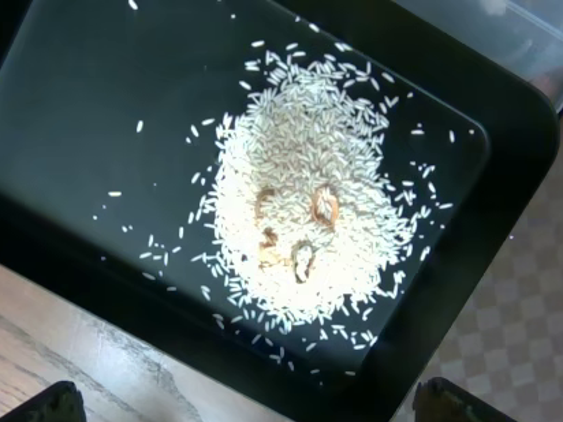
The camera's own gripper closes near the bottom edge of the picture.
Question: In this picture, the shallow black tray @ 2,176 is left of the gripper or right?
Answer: Left

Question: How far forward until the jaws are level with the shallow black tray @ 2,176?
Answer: 16.1cm

